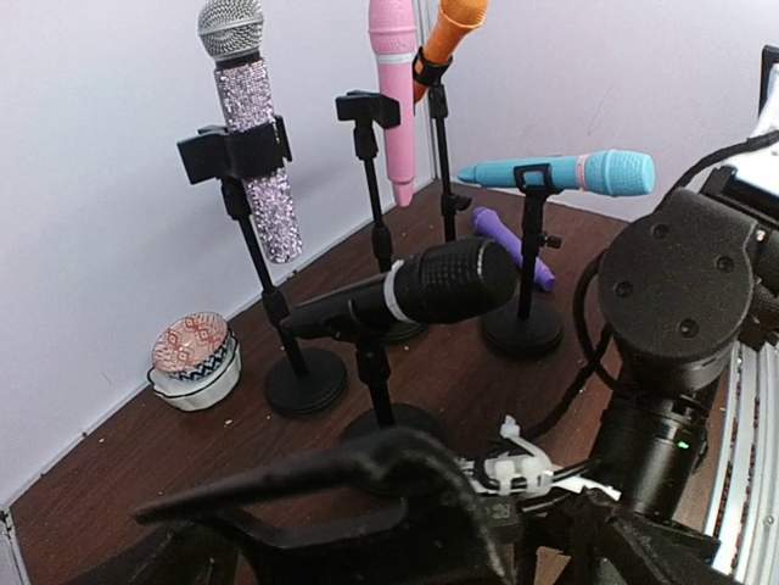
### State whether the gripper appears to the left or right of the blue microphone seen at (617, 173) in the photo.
left

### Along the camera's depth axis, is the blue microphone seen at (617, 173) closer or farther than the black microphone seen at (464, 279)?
farther

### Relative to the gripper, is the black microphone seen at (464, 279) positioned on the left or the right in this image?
right

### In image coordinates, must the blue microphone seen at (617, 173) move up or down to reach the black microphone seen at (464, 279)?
down

